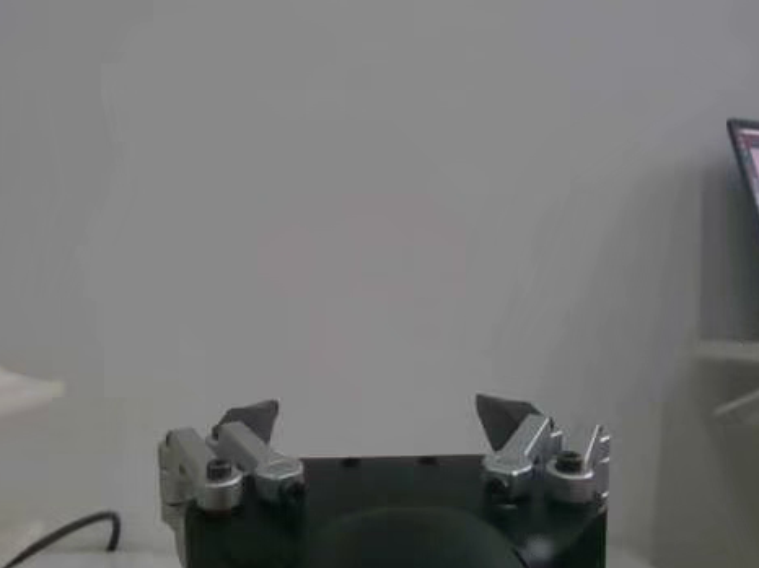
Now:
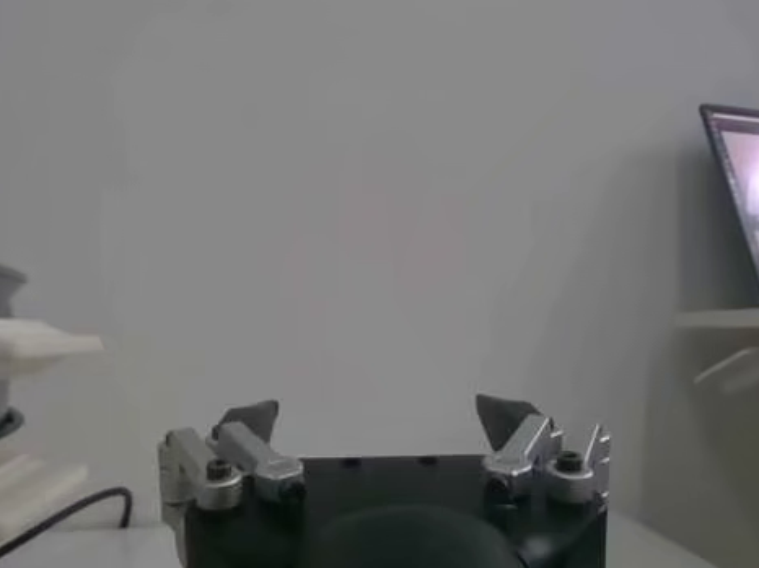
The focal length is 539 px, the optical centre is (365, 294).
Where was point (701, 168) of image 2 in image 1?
[726, 187]
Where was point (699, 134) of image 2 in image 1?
[725, 150]
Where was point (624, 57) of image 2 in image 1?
[648, 69]
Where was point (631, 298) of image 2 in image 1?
[648, 323]
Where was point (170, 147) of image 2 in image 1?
[171, 158]
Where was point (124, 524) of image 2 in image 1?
[112, 547]
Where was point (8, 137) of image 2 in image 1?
[7, 146]
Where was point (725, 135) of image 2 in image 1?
[754, 153]
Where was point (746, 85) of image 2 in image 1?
out of view
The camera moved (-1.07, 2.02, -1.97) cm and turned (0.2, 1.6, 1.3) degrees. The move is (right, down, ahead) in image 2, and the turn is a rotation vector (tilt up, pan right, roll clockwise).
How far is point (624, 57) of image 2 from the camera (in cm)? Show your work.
Match in image 1: (648, 69)
Lens distortion: small
Without the rotation = (648, 69) rotated by (-0.2, -1.6, -1.3) degrees = (624, 68)
Shift in y = 68 - 57 = 11 px
Pixels from centre = 68 - 294 = -226 px
Depth = (focal length * move down - pixels from centre * move ahead) / shift = (539 * 2.02 - (-226) * (-1.97)) / 11 = (1088.78 - 445.22) / 11 = 643.56 / 11 = 58.5 cm
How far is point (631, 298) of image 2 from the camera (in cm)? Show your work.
Match in image 1: (648, 323)
Lens distortion: small
Without the rotation = (648, 323) rotated by (-0.2, -1.6, -1.3) degrees = (630, 318)
Shift in y = 318 - 298 = 20 px
Pixels from centre = 318 - 294 = 24 px
Depth = (focal length * move down - pixels from centre * move ahead) / shift = (539 * 2.02 - 24 * (-1.97)) / 20 = (1088.78 - (-47.28)) / 20 = 1136.06 / 20 = 56.8 cm
